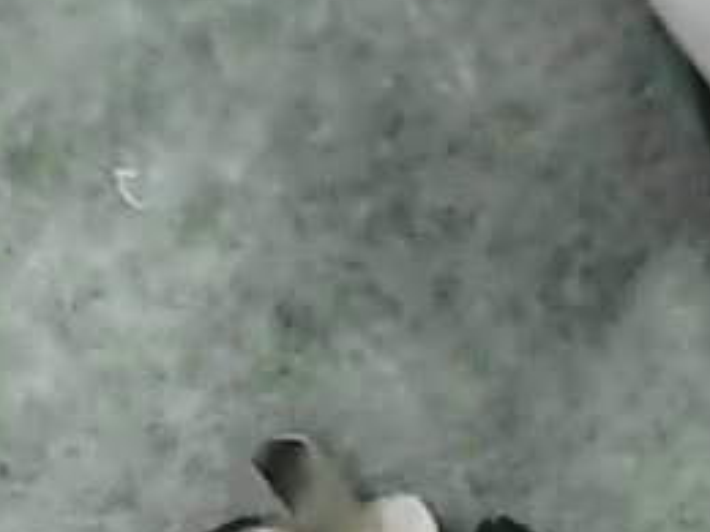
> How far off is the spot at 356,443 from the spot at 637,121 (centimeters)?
4.1 cm.
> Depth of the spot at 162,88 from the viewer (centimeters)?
10.6 cm.
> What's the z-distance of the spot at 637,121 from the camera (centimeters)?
10.7 cm.
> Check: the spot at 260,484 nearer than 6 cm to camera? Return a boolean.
False
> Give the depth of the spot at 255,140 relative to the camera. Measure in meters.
0.108 m.
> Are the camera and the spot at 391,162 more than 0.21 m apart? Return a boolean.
False
